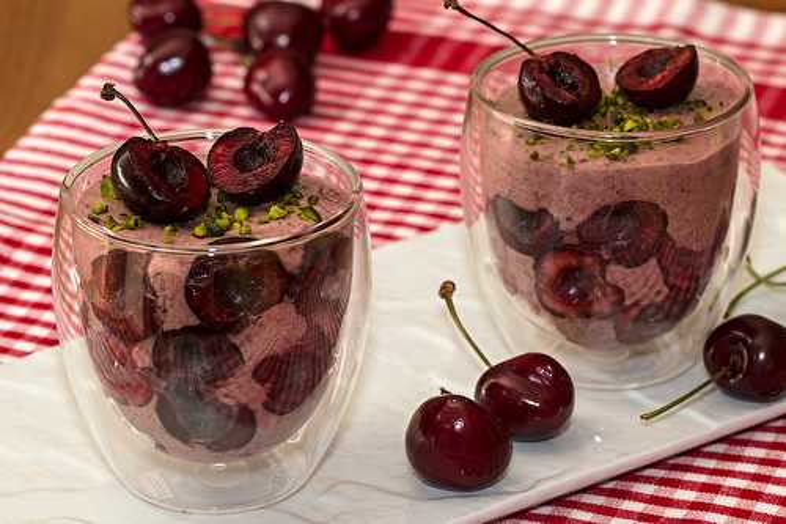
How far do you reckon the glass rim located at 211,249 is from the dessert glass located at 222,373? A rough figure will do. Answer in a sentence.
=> The glass rim located at 211,249 and the dessert glass located at 222,373 sit about 4 centimetres from each other.
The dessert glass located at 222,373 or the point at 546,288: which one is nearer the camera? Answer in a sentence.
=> Of the dessert glass located at 222,373 and the point at 546,288, the lower depth value goes to the dessert glass located at 222,373.
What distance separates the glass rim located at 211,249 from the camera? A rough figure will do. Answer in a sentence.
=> The camera is separated from the glass rim located at 211,249 by 55 centimetres.
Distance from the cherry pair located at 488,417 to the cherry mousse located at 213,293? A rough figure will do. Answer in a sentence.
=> The cherry pair located at 488,417 lies at a distance from the cherry mousse located at 213,293 of about 9 centimetres.
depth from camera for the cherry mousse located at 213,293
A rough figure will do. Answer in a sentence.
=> Relative to the camera, the cherry mousse located at 213,293 sits at a depth of 55 centimetres.
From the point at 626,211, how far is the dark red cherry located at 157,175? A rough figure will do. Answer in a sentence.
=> As the crow flies, the point at 626,211 to the dark red cherry located at 157,175 is 14 centimetres.
